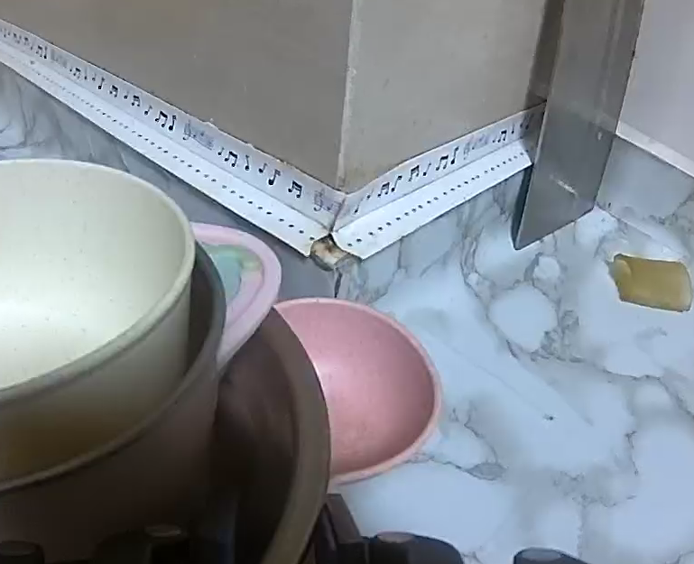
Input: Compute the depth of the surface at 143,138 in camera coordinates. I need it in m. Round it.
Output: approximately 0.35 meters
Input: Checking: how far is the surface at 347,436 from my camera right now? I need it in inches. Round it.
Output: approximately 9 inches
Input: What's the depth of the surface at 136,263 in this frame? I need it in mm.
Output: approximately 166 millimeters
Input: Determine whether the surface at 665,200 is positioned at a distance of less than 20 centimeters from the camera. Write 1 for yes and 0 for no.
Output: 0
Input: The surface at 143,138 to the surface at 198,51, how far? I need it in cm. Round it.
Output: approximately 7 centimeters
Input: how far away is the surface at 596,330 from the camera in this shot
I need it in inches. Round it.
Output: approximately 14 inches
